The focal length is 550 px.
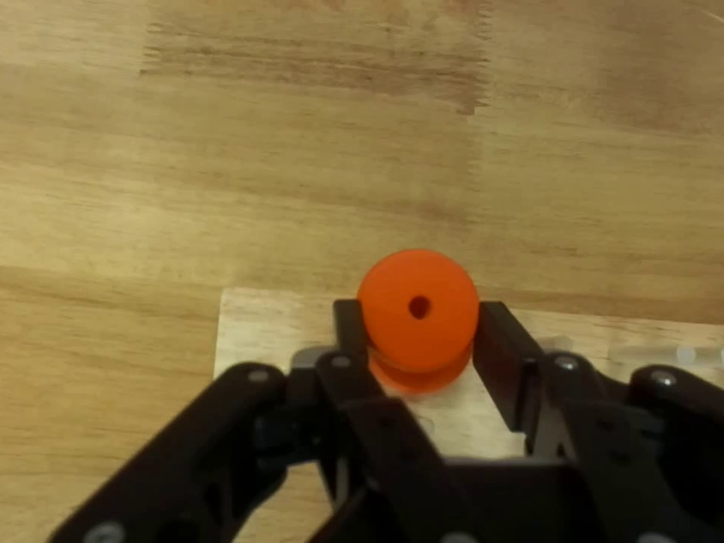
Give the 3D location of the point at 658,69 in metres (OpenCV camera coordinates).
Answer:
(0.122, -0.084, 0.239)

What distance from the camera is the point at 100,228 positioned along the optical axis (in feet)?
0.637

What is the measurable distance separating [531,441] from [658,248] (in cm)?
13.1

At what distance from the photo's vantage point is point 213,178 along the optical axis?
0.667 feet

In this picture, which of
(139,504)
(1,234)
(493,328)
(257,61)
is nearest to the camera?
(139,504)

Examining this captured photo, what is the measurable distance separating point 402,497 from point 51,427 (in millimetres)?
154

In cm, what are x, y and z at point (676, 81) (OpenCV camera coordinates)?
(12.9, -7.8, 24.0)

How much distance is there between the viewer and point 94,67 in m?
0.203

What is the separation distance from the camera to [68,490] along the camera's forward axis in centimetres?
17.9

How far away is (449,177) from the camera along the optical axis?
0.714ft

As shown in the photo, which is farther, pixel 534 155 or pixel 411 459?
pixel 534 155

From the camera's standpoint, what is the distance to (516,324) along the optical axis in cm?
15.2

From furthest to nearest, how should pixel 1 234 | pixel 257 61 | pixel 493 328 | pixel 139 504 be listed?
pixel 257 61 > pixel 1 234 > pixel 493 328 > pixel 139 504

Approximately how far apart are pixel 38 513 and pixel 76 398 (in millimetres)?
39

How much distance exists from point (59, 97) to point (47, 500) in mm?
144

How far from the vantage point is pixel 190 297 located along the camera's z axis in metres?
0.195

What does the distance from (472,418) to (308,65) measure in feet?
0.479

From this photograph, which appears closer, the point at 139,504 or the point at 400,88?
the point at 139,504

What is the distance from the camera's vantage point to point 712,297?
226 mm

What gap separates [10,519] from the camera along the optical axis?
0.175 meters

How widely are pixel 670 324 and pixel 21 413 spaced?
0.783ft

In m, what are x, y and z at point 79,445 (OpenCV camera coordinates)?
(-0.096, 0.059, 0.182)

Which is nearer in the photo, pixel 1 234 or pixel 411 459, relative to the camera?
pixel 411 459
